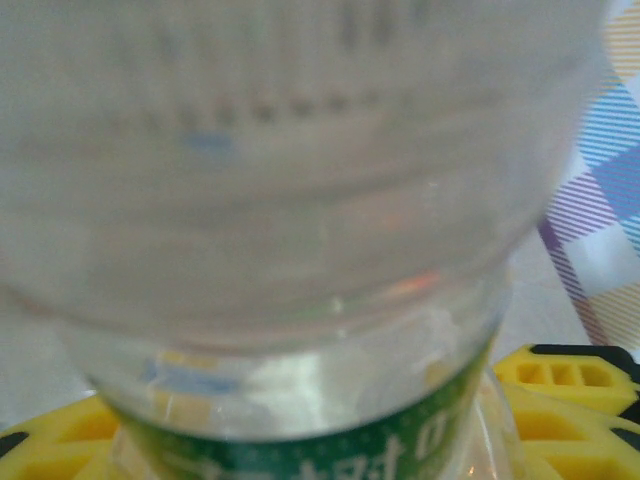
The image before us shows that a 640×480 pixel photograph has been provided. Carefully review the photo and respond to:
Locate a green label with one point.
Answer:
(300, 456)

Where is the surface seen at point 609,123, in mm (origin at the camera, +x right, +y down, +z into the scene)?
(430, -172, 566)

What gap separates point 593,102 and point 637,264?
246mm

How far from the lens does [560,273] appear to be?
640 mm

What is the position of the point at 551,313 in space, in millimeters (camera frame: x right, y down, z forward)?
(321, 98, 527)

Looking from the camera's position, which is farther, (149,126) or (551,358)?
(149,126)

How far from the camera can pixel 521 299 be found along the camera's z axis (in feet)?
1.671

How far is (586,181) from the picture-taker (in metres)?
0.597

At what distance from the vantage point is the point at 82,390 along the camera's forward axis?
258mm

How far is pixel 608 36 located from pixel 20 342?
0.776 metres

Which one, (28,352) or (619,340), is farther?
(619,340)

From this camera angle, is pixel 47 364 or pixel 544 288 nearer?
pixel 47 364

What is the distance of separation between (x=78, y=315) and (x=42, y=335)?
0.028 m

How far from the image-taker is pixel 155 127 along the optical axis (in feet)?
0.990

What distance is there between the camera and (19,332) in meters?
0.256

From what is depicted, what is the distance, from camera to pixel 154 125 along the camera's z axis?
0.302 m

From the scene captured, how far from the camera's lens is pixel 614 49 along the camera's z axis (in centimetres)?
55.5

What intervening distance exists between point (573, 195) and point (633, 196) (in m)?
0.078
